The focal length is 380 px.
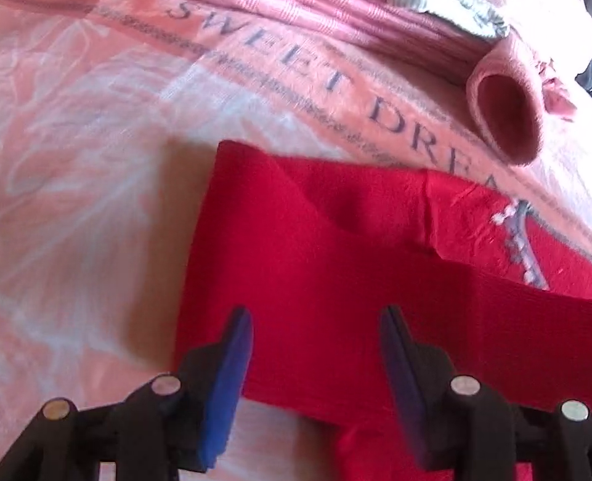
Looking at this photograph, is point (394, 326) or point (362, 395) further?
point (362, 395)

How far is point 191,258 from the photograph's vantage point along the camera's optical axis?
6.73 inches

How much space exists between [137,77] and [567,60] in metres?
0.888

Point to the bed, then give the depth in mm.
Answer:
[8,189], 164 mm

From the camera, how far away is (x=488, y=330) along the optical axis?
19.0 cm

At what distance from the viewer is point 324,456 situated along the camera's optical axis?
6.14 inches

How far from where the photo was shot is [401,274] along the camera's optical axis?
0.200 meters

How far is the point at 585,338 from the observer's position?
0.624ft

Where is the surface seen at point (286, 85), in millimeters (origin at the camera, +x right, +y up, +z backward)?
(-8, 121, -281)

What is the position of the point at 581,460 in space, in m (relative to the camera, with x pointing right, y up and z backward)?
(0.056, -0.045, -0.050)

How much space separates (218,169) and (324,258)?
7.2cm

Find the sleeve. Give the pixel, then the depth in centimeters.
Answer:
(439, 313), 19.2 centimeters

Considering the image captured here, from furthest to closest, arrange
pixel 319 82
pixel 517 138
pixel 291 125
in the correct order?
pixel 517 138, pixel 319 82, pixel 291 125

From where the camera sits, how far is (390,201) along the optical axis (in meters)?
0.251

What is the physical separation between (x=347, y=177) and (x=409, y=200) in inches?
1.92

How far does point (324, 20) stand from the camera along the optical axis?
33.9 centimetres

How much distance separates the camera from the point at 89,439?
67mm

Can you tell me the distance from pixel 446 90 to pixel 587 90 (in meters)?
0.904

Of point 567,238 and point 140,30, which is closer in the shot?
point 140,30
